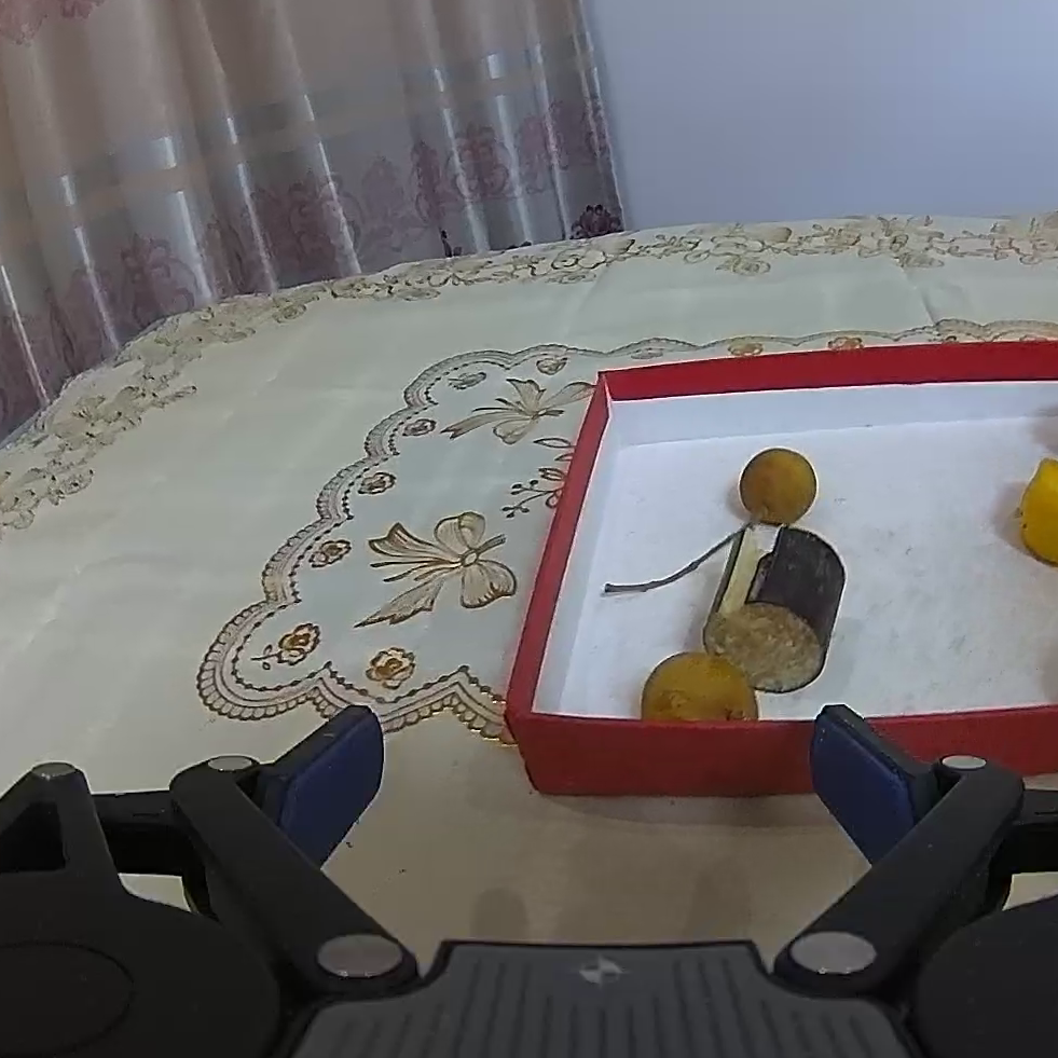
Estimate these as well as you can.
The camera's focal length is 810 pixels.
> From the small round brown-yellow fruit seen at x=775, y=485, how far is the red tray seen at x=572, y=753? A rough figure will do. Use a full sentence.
The real-world distance between the small round brown-yellow fruit seen at x=775, y=485 and the red tray seen at x=572, y=753 is approximately 124 millimeters.
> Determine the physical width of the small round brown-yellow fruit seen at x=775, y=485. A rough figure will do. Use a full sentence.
In reality, the small round brown-yellow fruit seen at x=775, y=485 is 27 millimeters wide.
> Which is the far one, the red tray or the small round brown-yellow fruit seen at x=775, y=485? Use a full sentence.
Measured from the camera, the farther of the red tray and the small round brown-yellow fruit seen at x=775, y=485 is the small round brown-yellow fruit.
